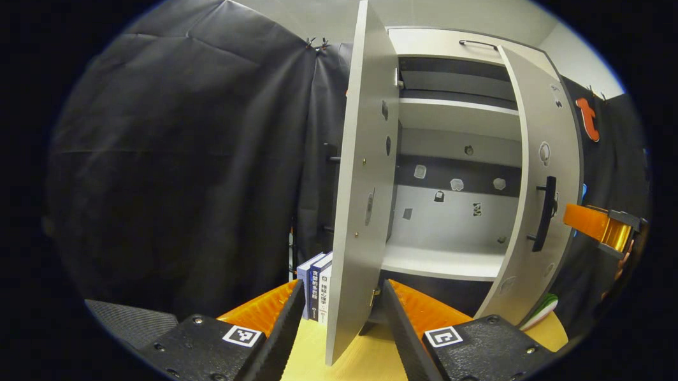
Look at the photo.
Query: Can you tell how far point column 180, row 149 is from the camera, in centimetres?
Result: 41.4 centimetres
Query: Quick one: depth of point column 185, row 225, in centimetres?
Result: 45.4 centimetres
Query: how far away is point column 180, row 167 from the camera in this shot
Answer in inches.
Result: 16.8 inches
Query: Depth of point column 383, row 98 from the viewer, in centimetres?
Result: 29.8 centimetres
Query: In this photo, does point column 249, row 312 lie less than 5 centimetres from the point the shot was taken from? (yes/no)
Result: No
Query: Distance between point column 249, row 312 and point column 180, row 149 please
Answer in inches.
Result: 21.1 inches
